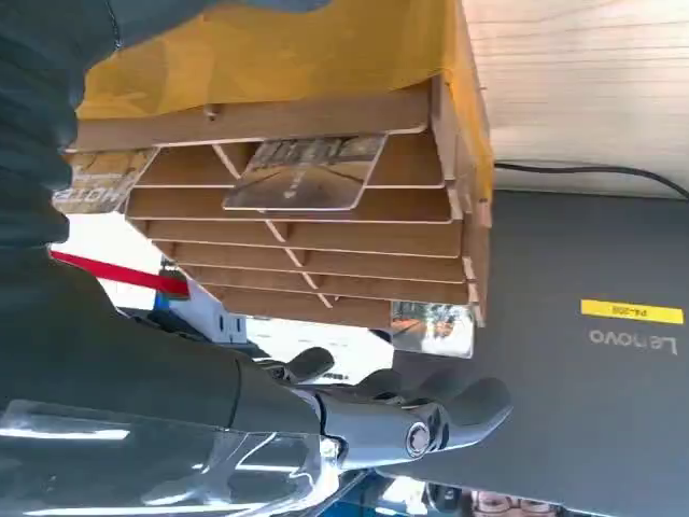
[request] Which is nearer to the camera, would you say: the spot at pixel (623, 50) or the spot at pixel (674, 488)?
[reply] spot at pixel (623, 50)
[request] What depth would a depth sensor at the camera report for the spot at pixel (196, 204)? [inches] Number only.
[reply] 10.8
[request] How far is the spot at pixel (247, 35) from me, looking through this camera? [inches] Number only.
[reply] 8.2
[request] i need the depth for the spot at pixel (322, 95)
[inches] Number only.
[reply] 7.4
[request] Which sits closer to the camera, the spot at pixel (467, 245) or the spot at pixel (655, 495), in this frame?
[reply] spot at pixel (467, 245)
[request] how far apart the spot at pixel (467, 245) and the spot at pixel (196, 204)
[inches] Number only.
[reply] 6.1
